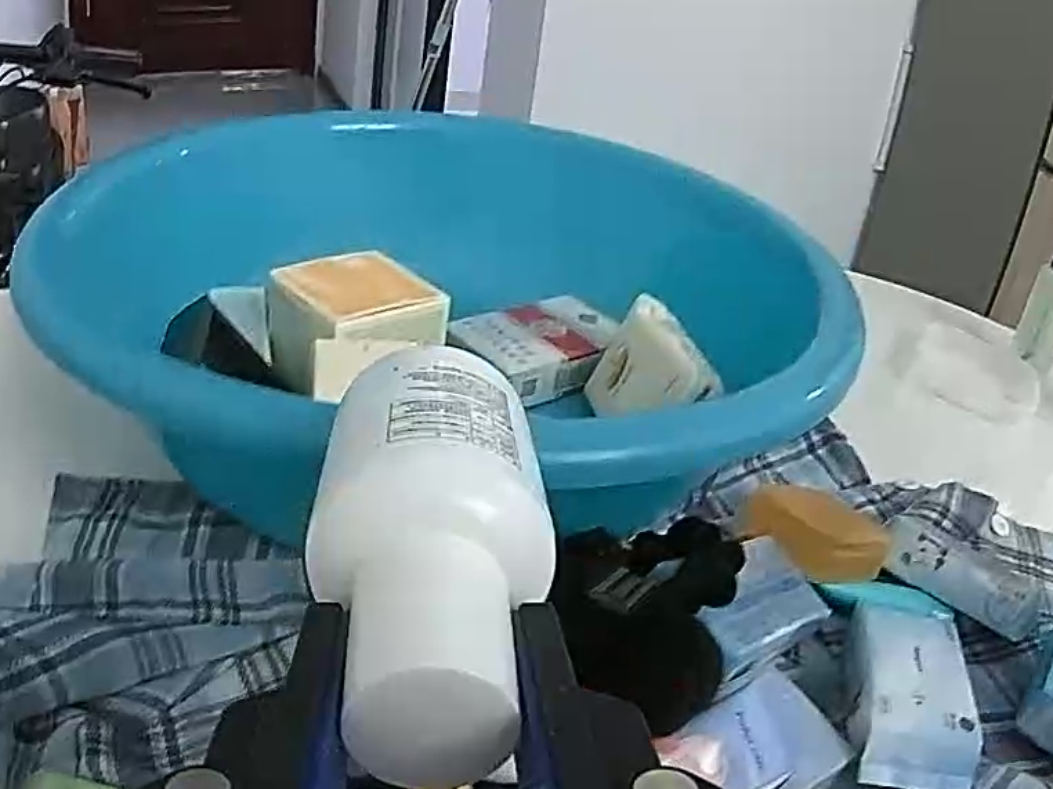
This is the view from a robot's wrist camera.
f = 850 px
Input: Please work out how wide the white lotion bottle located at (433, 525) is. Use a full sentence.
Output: The white lotion bottle located at (433, 525) is approximately 3.6 cm in width.
